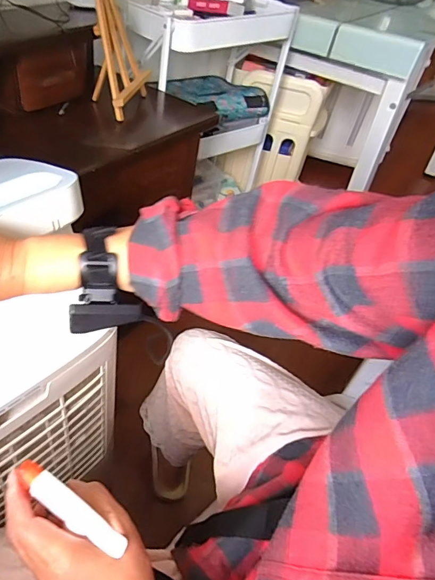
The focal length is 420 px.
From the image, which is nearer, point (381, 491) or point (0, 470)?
point (381, 491)

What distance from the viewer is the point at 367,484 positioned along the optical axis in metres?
0.279

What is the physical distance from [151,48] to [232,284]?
1014 millimetres

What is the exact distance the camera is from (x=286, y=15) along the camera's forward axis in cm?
120.5

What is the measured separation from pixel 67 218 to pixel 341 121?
1780 mm

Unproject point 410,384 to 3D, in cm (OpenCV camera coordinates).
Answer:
(9.8, 5.0, 26.0)

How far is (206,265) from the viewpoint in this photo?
0.354 meters

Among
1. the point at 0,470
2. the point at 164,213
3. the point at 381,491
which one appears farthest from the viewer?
the point at 0,470

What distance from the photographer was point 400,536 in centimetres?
26.1

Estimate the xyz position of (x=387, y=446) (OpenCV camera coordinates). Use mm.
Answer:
(89, 88, 270)

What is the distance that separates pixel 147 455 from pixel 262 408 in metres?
0.686

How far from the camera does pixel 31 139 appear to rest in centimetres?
81.1

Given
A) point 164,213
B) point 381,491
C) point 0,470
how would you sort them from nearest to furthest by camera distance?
1. point 381,491
2. point 164,213
3. point 0,470

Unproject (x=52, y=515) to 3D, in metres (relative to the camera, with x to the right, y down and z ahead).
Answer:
(-0.132, 0.172, 0.307)

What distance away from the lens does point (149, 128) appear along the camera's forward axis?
0.968 metres

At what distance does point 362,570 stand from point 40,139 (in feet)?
2.832

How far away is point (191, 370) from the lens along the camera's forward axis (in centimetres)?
64.6

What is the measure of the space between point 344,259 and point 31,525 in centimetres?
28.8

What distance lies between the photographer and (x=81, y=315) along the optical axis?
38.0 cm

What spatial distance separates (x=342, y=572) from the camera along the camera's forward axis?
0.905 feet

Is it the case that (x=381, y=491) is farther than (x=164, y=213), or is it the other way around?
(x=164, y=213)

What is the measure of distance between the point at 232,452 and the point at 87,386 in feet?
0.684
